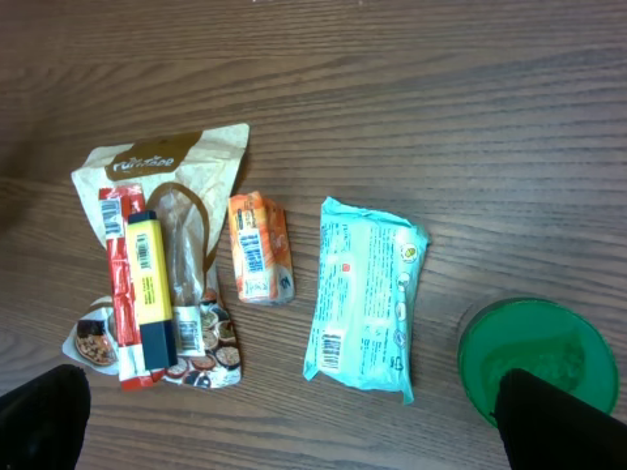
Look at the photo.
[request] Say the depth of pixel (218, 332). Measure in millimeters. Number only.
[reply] 324
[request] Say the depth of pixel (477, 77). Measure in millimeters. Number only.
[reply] 302
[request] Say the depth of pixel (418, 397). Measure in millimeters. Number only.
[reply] 292
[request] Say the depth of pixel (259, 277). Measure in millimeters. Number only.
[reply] 281
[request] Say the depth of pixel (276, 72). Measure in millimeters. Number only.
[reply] 352
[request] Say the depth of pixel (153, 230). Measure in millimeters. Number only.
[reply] 311
